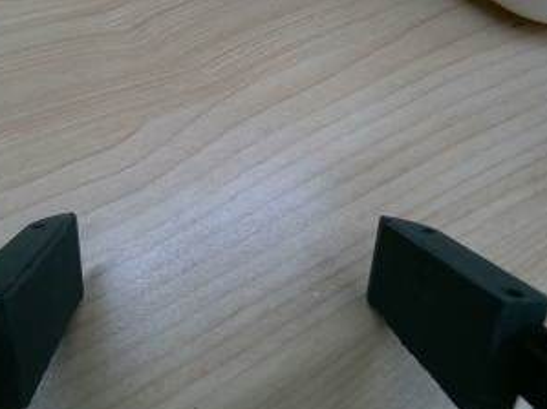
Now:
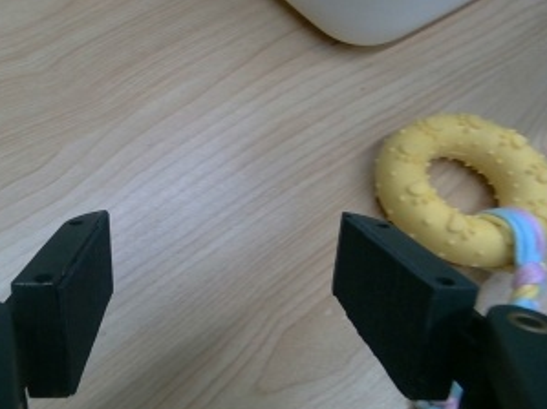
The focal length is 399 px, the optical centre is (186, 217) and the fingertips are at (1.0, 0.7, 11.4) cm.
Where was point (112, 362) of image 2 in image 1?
out of view
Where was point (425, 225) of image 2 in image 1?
out of view
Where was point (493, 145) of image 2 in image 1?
out of view
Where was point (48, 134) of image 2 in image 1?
[127, 104]
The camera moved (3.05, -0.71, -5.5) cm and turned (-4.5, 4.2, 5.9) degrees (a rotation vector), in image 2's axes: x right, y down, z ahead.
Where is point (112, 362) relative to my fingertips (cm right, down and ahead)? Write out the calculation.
Match in image 1: out of view, so can't triangulate
Depth ≈ 14.6 cm
Right of the camera = (x - centre x) × depth / focal length = (112 - 186) × 14.6 / 399 = -2.7 cm
Down from the camera = (y - centre y) × depth / focal length = (362 - 217) × 14.6 / 399 = 5.3 cm
From the fingertips = (right, down, depth) - fingertips = (-2.7, 5.3, 14.6) - (1.0, 0.7, 11.4) = (-3.7, 4.6, 3.2) cm
Would closing now pinch that exact spot? no
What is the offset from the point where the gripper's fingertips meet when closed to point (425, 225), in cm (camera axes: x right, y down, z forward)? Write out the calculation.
Match in image 1: out of view, so can't triangulate
Depth ≈ 15.1 cm
Right of the camera = (x - centre x) × depth / focal length = (425 - 186) × 15.1 / 399 = 9.0 cm
Down from the camera = (y - centre y) × depth / focal length = (225 - 217) × 15.1 / 399 = 0.3 cm
From the fingertips = (right, down, depth) - fingertips = (9.0, 0.3, 15.1) - (1.0, 0.7, 11.4) = (8.0, -0.4, 3.7) cm
Would closing now pinch that exact spot? no
